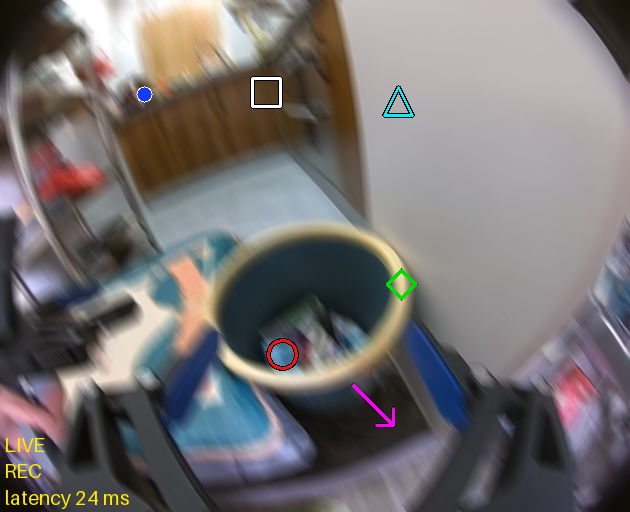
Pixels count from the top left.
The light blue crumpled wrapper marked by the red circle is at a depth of 0.355m.
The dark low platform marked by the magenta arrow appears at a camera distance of 0.342m.
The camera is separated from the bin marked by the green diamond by 0.260m.
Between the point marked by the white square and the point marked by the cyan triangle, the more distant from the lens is the point marked by the white square.
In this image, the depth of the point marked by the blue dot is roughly 1.156m.
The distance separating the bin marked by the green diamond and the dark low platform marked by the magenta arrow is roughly 0.281m.
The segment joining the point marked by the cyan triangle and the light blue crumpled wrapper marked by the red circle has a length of 0.365m.
